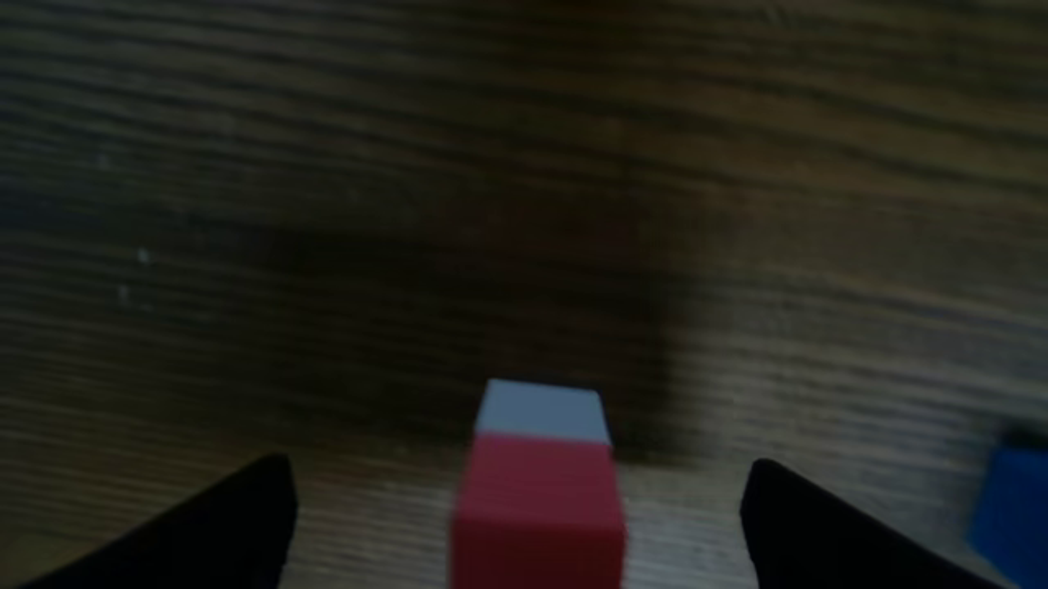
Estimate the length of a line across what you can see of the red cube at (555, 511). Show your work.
Physical size ≈ 2.3 cm
Edges: (456, 511), (621, 511)
Size in pixels = 621 - 456 = 165 px
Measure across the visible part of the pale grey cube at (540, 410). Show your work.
Physical size ≈ 2.6 cm
Edges: (480, 406), (602, 416)
Size in pixels = sqrt((602 - 480)^2 + (416 - 406)^2) = 122 px
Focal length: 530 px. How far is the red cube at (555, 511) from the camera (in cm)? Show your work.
Distance from the camera = focal length * physical size / size in pixels = 530 * 2.3 / 165 = 7.4 cm
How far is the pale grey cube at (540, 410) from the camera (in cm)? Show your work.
Distance from the camera = focal length * physical size / size in pixels = 530 * 2.6 / 122 = 11.3 cm
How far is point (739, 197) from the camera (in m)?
0.116
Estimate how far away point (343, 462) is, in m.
0.133
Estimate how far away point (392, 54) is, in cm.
11.6
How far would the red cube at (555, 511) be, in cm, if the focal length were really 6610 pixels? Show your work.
Distance from the camera = focal length * physical size / size in pixels = 6610 * 2.3 / 165 = 92.1 cm
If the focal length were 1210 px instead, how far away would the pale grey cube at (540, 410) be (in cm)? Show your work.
Distance from the camera = focal length * physical size / size in pixels = 1210 * 2.6 / 122 = 25.8 cm
